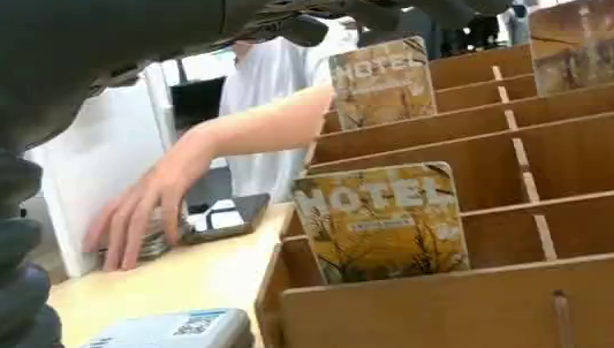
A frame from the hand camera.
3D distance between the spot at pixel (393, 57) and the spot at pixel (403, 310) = 151 millimetres
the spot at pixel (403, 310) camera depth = 164 millimetres
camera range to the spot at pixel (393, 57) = 266 millimetres
